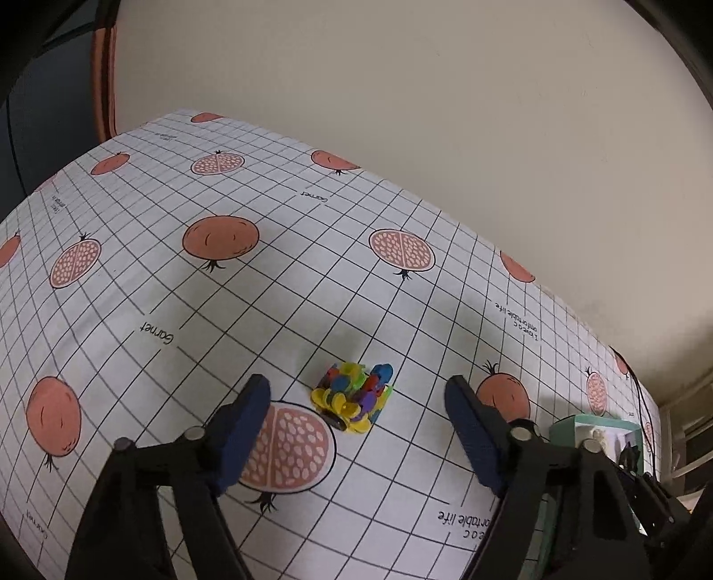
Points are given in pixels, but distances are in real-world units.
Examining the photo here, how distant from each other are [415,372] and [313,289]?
100 millimetres

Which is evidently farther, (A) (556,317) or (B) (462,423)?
(A) (556,317)

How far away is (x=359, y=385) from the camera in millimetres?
143

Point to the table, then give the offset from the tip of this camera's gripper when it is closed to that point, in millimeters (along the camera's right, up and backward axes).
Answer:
(267, 289), offset (-66, 48, -70)

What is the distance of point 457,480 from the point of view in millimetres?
153

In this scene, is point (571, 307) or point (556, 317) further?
point (571, 307)

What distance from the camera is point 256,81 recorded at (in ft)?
1.129

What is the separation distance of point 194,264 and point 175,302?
3.8cm

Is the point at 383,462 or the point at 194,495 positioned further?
the point at 383,462

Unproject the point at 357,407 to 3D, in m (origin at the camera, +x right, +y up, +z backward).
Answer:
(0.001, -0.051, -0.133)

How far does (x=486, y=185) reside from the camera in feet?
1.046

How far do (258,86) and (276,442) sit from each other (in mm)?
530

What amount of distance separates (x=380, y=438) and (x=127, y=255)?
0.255 meters

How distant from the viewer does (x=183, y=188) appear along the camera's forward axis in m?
0.242

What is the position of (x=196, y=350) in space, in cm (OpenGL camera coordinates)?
(-10.5, -2.8, -15.8)

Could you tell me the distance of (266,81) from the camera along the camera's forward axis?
1.123 feet

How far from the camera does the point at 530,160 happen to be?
27.2 cm

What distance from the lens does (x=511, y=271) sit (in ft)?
1.016
